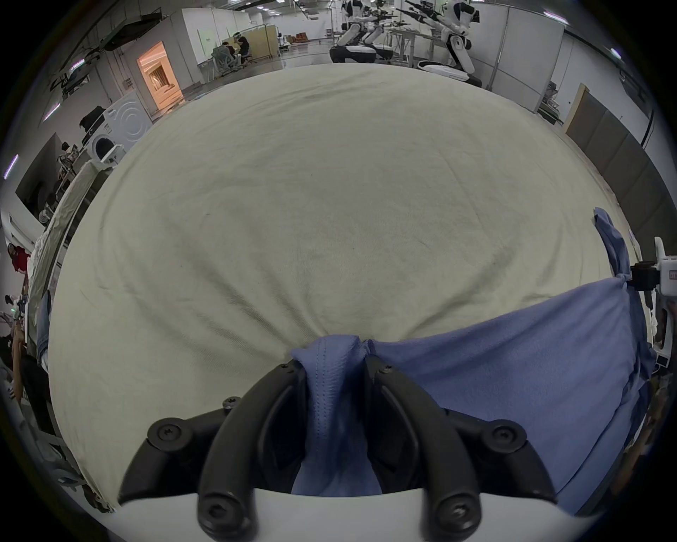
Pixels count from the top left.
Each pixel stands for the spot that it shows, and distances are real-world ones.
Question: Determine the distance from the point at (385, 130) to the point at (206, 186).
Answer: 19.9 cm

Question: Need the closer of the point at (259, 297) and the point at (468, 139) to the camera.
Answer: The point at (259, 297)

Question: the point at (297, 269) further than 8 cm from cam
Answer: Yes

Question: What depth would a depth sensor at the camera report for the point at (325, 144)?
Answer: 17.2 cm

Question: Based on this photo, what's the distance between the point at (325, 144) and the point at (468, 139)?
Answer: 18.4 cm

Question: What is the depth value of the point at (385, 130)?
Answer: 18.3 cm

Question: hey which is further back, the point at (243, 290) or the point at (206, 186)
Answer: The point at (206, 186)

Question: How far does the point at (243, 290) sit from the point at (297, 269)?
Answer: 3.6 cm

